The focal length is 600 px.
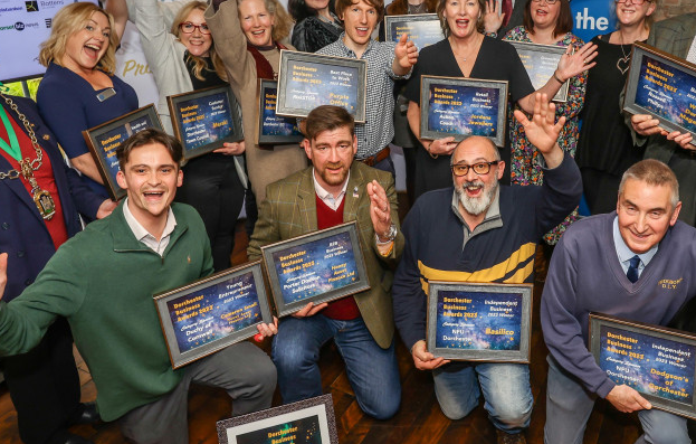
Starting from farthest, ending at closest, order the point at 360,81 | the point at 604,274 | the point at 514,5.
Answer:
1. the point at 514,5
2. the point at 360,81
3. the point at 604,274

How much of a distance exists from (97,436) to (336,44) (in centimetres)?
265

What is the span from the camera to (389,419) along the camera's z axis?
342 cm

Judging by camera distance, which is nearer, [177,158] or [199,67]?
[177,158]

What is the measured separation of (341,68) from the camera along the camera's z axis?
3.56 m

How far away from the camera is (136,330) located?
2.92 metres

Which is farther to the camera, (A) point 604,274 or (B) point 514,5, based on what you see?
(B) point 514,5

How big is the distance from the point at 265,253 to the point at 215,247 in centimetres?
132

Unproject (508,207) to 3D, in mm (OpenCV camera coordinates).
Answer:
(822, -75, 2985)

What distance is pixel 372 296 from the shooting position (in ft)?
10.7

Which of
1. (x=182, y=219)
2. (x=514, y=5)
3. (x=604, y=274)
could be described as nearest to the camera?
(x=604, y=274)

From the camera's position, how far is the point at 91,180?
141 inches

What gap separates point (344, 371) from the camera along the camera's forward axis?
3834mm

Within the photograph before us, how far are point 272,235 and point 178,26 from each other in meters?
1.59

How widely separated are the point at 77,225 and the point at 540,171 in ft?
9.55

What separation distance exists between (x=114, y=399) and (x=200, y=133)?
156 cm

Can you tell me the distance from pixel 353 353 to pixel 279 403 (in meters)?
0.53

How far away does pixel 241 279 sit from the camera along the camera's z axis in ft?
9.77

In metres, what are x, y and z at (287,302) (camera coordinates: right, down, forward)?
(-0.29, 0.40, 3.09)

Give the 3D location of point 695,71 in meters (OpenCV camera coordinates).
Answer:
(1.70, -0.74, 2.73)

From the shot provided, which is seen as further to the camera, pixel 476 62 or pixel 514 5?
pixel 514 5

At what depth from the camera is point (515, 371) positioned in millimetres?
3054

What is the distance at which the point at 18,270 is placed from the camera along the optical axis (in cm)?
314
